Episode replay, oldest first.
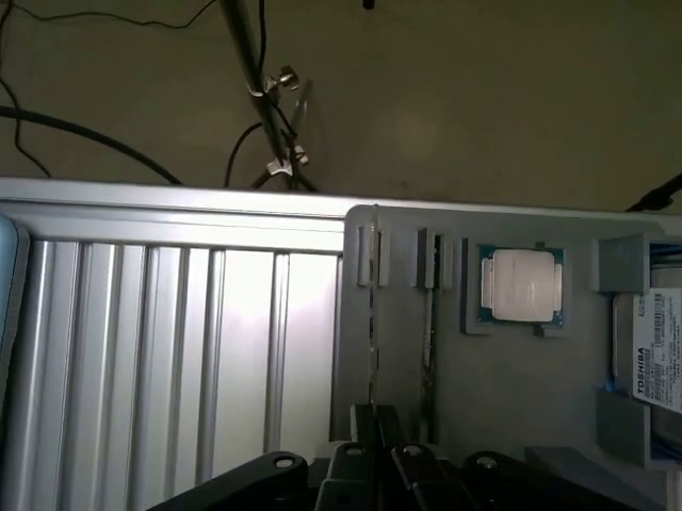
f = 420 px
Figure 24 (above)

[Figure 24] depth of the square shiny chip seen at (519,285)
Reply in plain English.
Measured from the camera, the square shiny chip seen at (519,285) is 9.5 inches away.
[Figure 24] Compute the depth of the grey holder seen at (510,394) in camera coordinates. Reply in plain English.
The z-distance from the camera to the grey holder seen at (510,394) is 9.7 inches.
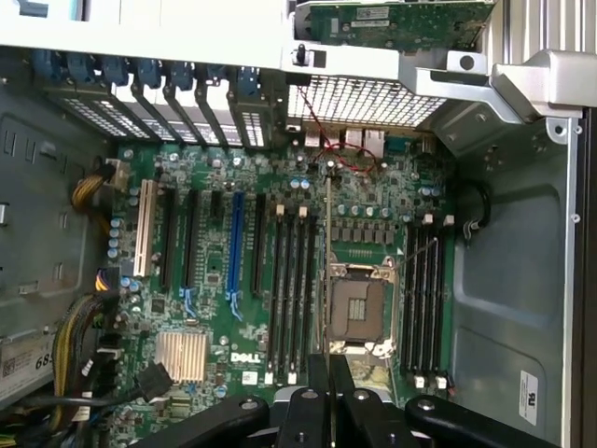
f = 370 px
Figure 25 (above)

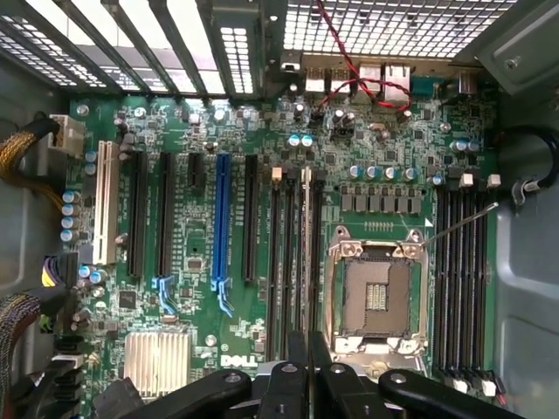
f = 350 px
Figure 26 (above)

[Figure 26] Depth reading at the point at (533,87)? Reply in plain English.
The point at (533,87) is at a depth of 7.9 inches.
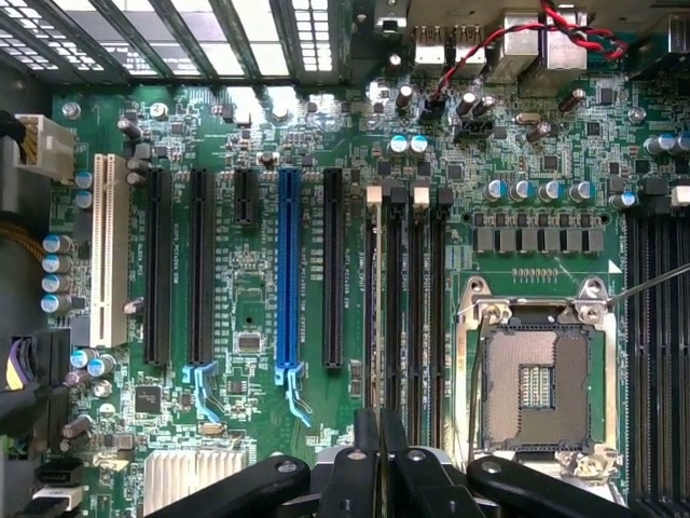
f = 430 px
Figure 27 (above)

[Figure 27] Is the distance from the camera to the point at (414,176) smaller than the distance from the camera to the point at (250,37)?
no
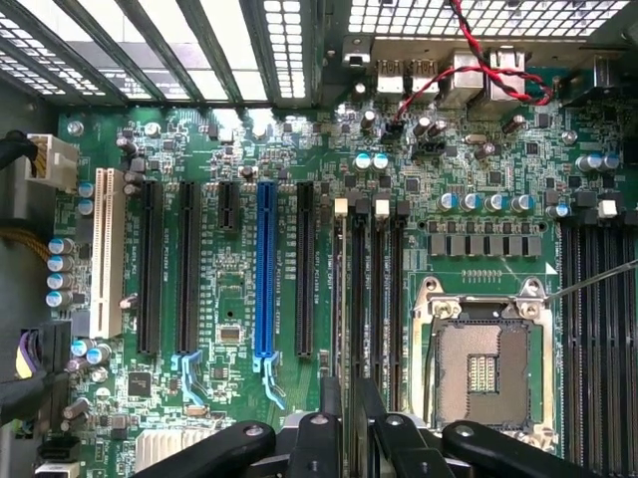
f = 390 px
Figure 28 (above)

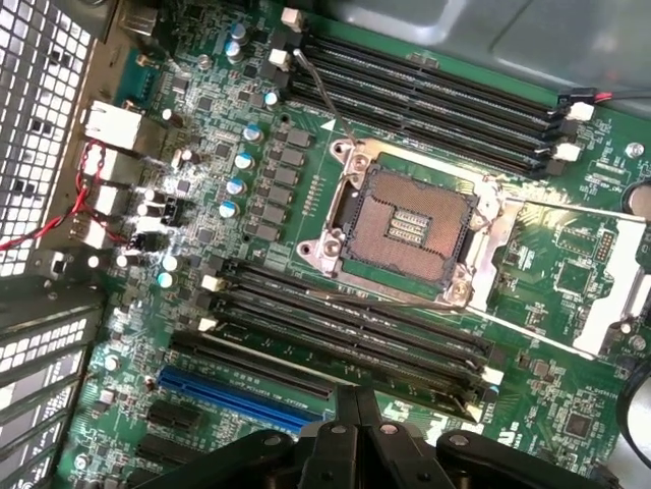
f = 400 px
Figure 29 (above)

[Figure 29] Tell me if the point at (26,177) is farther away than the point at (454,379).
no
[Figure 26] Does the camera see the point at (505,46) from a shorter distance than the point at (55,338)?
yes
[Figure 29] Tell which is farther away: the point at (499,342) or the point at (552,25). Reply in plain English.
Comparing the point at (552,25) and the point at (499,342), the more distant object is the point at (499,342).
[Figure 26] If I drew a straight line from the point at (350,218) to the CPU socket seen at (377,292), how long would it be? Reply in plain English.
The vector from the point at (350,218) to the CPU socket seen at (377,292) has a length of 2.3 inches.
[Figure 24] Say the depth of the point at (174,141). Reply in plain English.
Along the camera's viewing axis, the point at (174,141) is 43.7 inches out.
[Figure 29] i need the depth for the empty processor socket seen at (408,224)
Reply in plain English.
The empty processor socket seen at (408,224) lies at roughly 8.4 inches from the camera.
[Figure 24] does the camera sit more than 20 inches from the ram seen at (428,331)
no
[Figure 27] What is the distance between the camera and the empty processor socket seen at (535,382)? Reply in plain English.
From where the picture was taken, the empty processor socket seen at (535,382) is about 7.8 inches away.
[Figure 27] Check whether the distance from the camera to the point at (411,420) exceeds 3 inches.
yes
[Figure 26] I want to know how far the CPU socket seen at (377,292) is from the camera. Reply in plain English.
The CPU socket seen at (377,292) sits 10.1 inches from the camera.
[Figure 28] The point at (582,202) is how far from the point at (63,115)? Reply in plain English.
The direct distance between the point at (63,115) and the point at (582,202) works out to 11.4 inches.
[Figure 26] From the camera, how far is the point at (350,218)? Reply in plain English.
The distance from the camera to the point at (350,218) is 10.2 inches.
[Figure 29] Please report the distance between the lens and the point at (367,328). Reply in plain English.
The point at (367,328) appears at a camera distance of 8.4 inches.
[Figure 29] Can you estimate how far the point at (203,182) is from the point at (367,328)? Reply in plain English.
From the point at (367,328) to the point at (203,182) it is 4.6 inches.
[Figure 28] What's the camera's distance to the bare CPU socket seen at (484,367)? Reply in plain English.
The distance between the camera and the bare CPU socket seen at (484,367) comes out to 8.3 inches.
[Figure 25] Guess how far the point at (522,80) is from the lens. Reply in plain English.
Looking through the camera, the point at (522,80) is about 8.2 inches away.
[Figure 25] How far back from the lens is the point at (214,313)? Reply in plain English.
The range from the camera to the point at (214,313) is 13.3 inches.
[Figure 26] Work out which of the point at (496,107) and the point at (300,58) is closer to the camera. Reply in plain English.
Of the point at (496,107) and the point at (300,58), the shallower in depth is the point at (300,58).
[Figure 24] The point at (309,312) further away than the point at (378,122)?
no
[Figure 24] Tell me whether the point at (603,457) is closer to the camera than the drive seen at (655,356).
no
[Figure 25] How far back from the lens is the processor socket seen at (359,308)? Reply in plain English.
Seen from the camera, the processor socket seen at (359,308) lies at a depth of 13.6 inches.
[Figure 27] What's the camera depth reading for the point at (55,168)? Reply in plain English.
The distance from the camera to the point at (55,168) is 7.5 inches.
